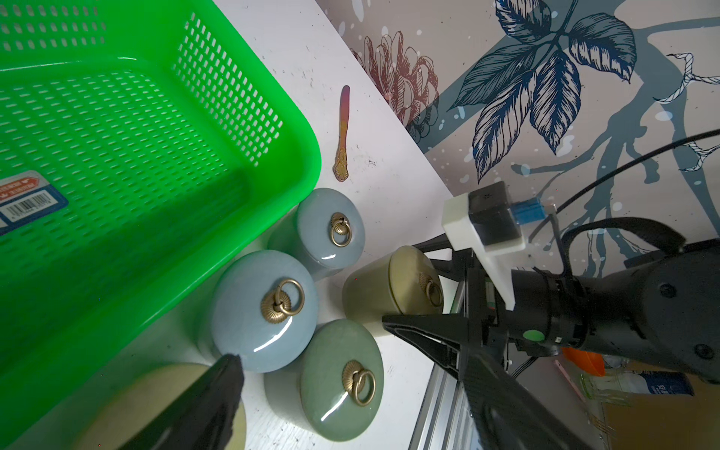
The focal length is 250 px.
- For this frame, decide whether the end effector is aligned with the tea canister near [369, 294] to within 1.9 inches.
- No
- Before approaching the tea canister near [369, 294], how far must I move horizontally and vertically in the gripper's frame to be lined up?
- Right by 1.4 centimeters and down by 9.4 centimeters
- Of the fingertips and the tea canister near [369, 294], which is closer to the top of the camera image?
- The tea canister near [369, 294]
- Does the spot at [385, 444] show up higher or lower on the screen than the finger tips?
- Lower
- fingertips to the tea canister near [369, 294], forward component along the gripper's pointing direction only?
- 13.8 centimeters
